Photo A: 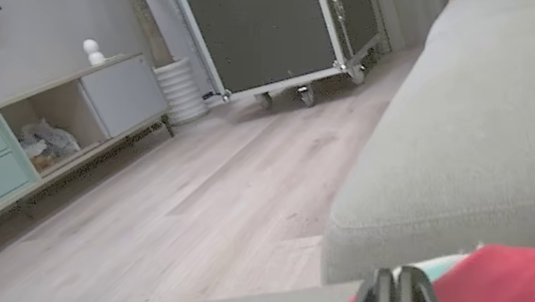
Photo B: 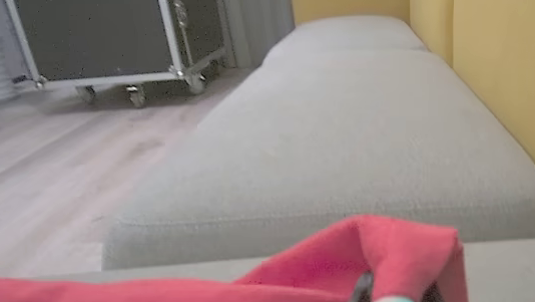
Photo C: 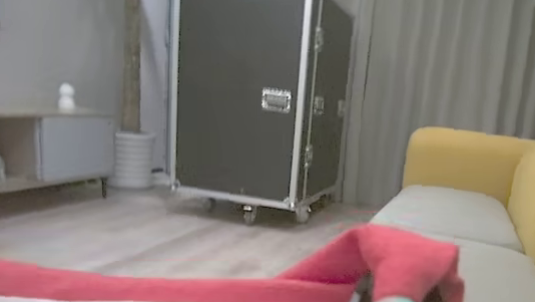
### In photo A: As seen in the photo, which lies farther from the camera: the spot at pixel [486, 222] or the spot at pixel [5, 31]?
spot at pixel [5, 31]

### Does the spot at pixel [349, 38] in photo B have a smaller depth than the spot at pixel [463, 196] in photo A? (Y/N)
N

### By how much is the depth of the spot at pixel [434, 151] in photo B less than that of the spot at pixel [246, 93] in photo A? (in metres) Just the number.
2.17

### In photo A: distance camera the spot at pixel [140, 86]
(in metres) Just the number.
2.98

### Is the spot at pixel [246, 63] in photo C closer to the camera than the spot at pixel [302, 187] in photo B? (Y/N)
N

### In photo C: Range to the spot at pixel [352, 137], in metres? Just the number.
3.62

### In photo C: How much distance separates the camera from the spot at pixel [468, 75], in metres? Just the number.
3.32

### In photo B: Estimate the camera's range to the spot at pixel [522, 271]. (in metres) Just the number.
0.34

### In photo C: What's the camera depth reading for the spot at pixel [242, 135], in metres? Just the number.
2.74

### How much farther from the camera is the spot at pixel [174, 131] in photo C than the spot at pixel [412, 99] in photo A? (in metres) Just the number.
2.06

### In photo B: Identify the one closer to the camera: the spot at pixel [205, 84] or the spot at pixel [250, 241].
spot at pixel [250, 241]

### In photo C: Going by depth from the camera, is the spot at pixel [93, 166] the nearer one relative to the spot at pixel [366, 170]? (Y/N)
Y

